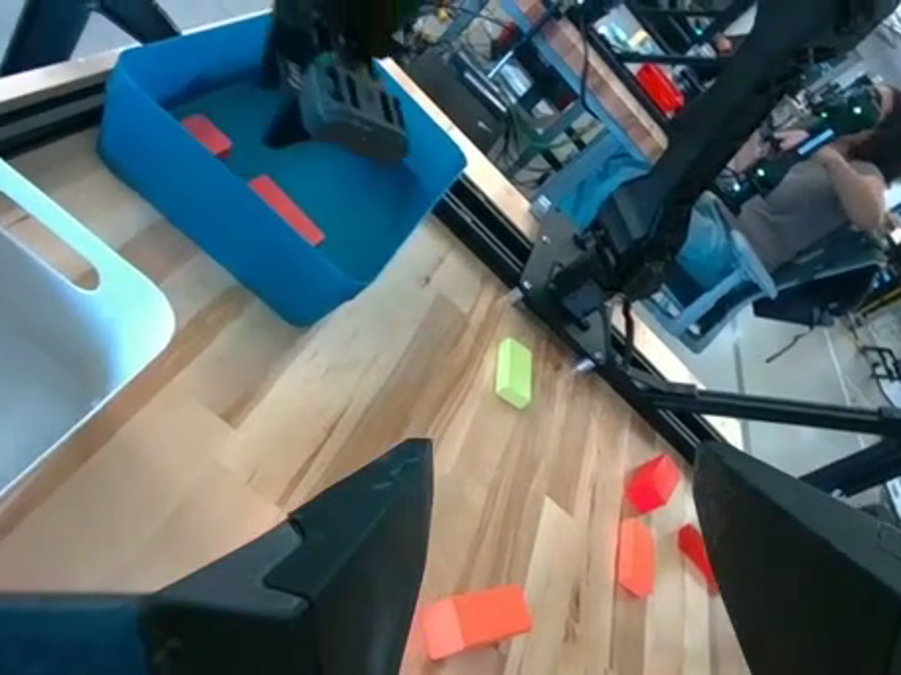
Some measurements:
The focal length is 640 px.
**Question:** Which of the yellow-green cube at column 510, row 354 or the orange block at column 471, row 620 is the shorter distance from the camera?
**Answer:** The orange block

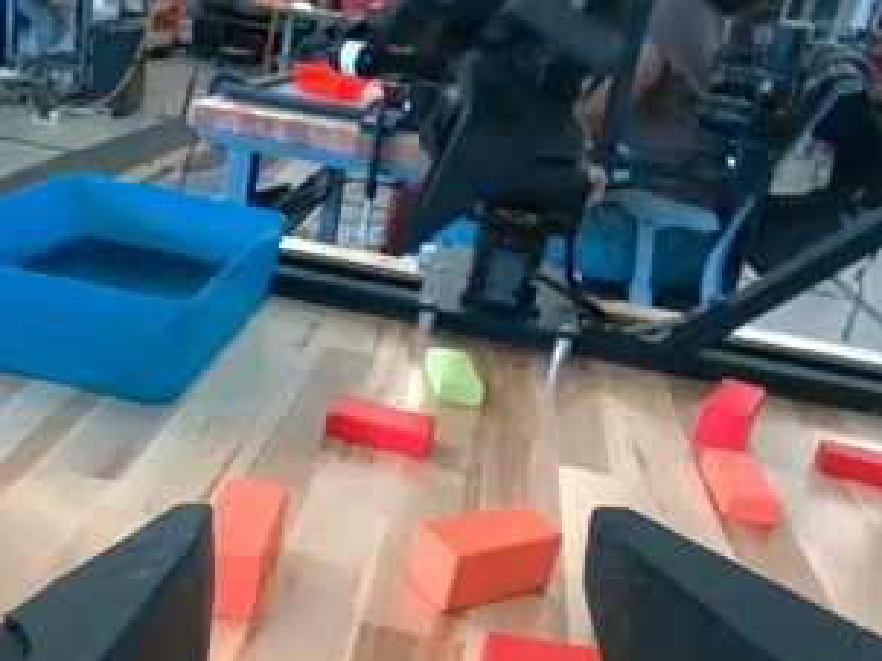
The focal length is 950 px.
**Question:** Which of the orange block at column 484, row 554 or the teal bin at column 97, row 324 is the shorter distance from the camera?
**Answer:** The orange block

